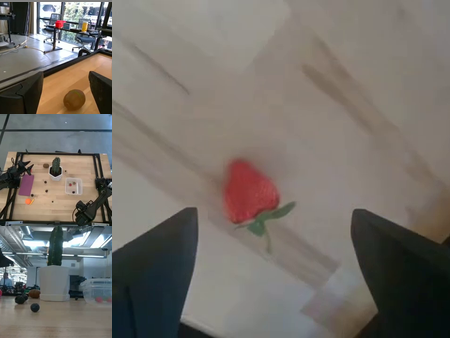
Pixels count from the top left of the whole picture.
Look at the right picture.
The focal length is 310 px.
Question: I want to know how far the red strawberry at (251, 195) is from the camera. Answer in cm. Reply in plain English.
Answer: From the viewpoint of this photo, the red strawberry at (251, 195) is 16.4 cm away.

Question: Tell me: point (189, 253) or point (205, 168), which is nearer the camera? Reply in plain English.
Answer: From the camera's viewpoint, the closer of point (189, 253) and point (205, 168) is point (189, 253).

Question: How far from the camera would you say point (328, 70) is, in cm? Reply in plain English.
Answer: The range from the camera to point (328, 70) is 17.2 cm.

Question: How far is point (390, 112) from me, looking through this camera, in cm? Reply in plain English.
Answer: Measured from the camera, point (390, 112) is 19.4 cm away.

